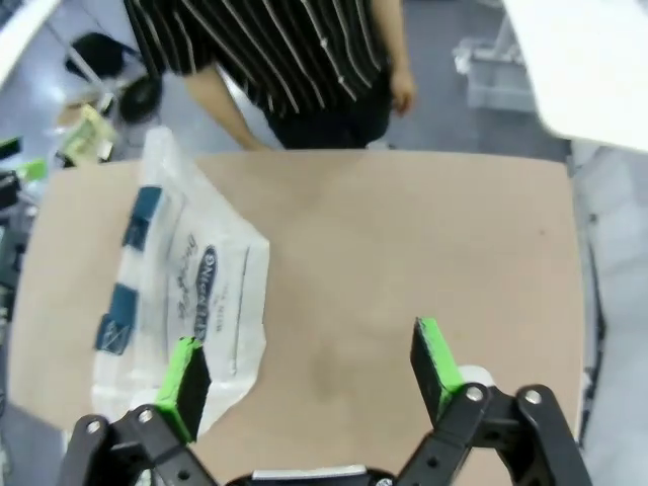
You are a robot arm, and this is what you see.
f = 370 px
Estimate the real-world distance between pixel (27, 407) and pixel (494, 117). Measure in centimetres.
~212.6 cm
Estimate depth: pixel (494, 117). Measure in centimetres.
~162.0 cm
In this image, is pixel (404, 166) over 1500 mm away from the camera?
nope
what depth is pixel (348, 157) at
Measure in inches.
~25.5 in
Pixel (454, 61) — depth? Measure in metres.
~1.762 m
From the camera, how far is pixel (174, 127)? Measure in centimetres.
~194.5 cm
